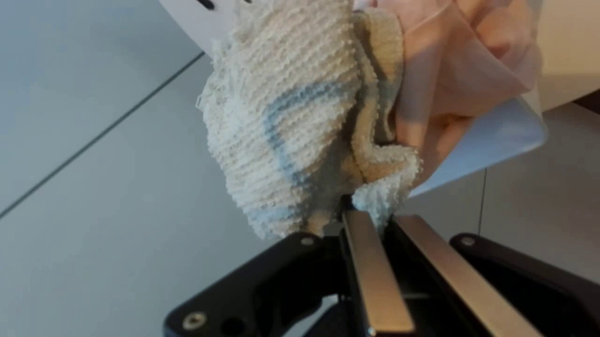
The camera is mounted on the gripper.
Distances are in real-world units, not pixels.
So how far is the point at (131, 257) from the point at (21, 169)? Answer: 33.3 centimetres
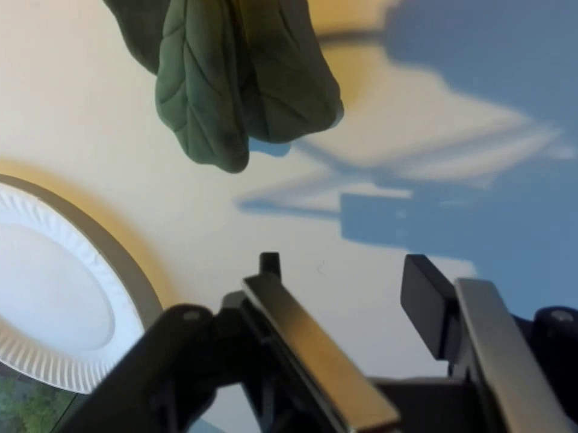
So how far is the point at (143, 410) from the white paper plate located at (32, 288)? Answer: 33.2 centimetres
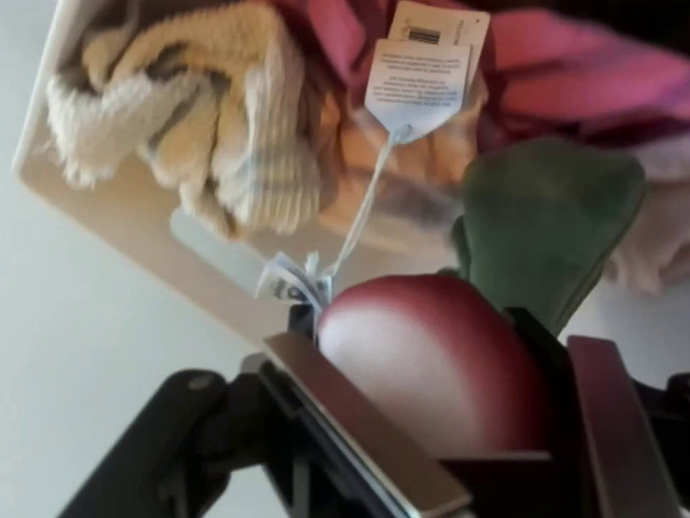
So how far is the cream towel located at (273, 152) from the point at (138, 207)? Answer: 18.0 centimetres
